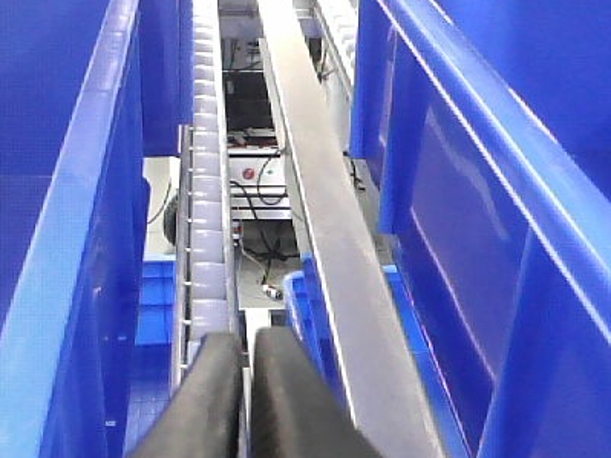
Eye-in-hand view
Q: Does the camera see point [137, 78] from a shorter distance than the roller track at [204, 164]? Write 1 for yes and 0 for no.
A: 1
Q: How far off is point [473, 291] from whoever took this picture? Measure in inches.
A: 13.9 inches
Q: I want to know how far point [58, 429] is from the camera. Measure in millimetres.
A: 180 millimetres
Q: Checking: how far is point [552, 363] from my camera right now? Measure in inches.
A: 10.3 inches
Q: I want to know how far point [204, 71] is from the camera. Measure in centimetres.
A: 74.3 centimetres
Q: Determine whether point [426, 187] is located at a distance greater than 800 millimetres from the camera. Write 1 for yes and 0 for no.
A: 0
